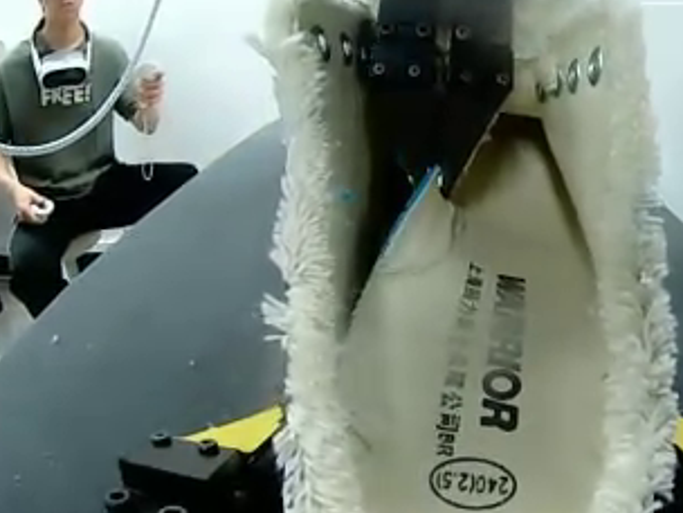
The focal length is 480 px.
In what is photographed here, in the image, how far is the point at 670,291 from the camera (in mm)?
181

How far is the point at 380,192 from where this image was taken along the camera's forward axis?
0.469 ft

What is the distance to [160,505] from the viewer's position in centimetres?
7.5

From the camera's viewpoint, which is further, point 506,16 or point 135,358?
point 135,358

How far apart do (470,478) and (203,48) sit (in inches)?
68.21

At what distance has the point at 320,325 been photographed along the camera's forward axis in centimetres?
9.6

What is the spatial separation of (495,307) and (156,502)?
0.090m

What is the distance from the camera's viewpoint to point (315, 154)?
111mm

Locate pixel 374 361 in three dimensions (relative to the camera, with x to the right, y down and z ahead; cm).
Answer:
(0.7, 2.4, 10.7)

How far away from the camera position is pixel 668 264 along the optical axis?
0.201m

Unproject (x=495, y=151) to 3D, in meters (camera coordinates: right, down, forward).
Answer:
(0.051, -0.035, 0.150)

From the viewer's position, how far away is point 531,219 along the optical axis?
0.130m

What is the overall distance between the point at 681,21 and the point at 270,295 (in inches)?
11.31

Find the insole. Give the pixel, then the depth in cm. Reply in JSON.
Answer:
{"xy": [481, 370], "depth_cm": 10.3}

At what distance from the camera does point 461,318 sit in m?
0.113

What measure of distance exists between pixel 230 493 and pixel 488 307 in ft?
0.247

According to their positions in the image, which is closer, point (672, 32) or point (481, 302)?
point (481, 302)

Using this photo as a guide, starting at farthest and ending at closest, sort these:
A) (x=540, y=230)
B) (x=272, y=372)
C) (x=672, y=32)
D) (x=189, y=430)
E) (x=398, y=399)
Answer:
(x=672, y=32) → (x=272, y=372) → (x=189, y=430) → (x=540, y=230) → (x=398, y=399)
